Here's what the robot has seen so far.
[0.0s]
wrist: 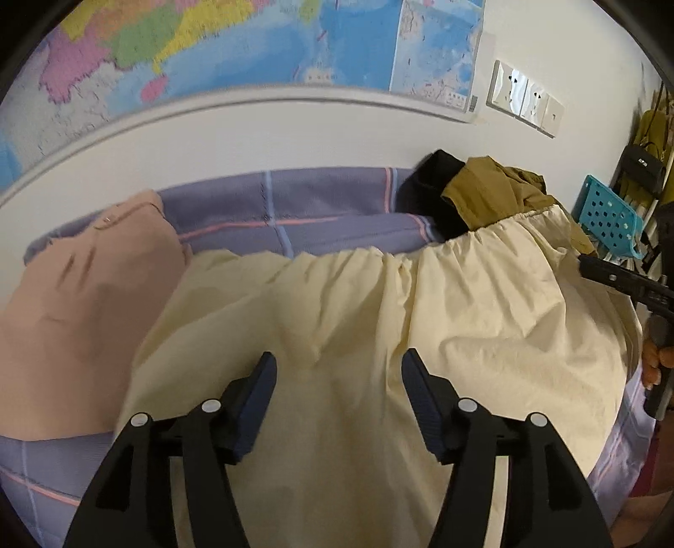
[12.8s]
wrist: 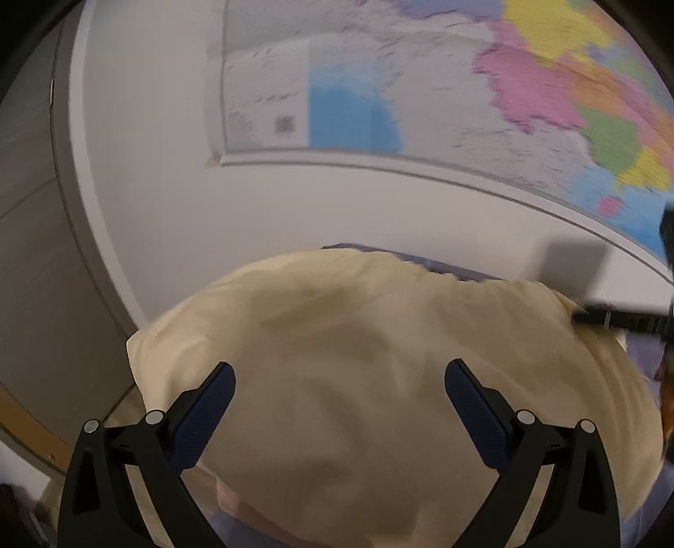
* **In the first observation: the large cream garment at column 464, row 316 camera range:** 5.9 inches.
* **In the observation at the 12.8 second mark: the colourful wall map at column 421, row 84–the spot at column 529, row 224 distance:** 7.2 inches.
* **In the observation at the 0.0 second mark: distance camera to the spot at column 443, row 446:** 2.4 inches.
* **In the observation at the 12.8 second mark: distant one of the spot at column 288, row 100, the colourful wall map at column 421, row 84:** The spot at column 288, row 100.
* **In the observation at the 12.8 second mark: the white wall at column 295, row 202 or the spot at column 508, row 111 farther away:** The white wall at column 295, row 202.
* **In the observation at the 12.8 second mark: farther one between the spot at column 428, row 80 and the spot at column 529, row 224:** The spot at column 529, row 224.
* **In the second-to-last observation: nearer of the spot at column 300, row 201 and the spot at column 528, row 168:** The spot at column 300, row 201.
